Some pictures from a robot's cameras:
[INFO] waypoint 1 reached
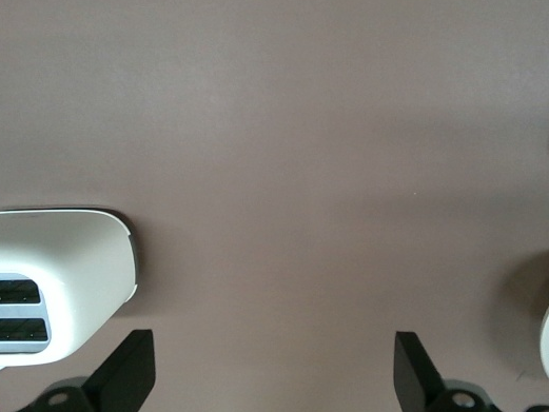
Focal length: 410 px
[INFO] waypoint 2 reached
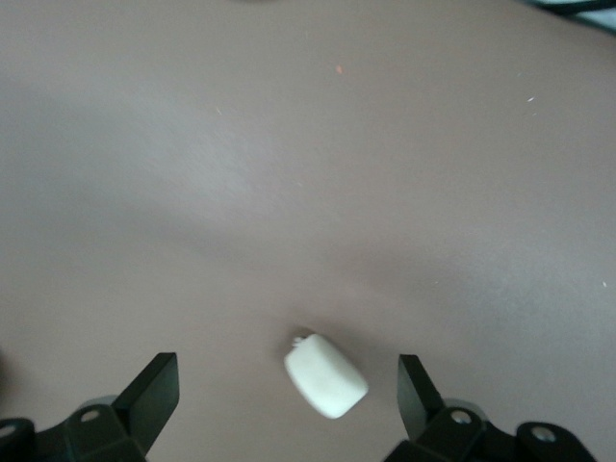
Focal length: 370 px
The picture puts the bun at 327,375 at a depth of 275 mm.
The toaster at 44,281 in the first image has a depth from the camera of 401 mm.
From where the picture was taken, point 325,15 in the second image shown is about 298 mm away.
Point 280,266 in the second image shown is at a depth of 311 mm.
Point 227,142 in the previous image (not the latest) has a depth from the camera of 518 mm.
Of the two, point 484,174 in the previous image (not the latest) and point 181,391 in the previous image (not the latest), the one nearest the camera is point 484,174 in the previous image (not the latest).
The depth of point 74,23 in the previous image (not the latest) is 498 mm.
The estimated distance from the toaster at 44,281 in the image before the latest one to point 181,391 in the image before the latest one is 304 mm.
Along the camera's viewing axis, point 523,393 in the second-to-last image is 573 mm out.
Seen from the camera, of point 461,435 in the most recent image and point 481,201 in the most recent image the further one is point 481,201 in the most recent image.
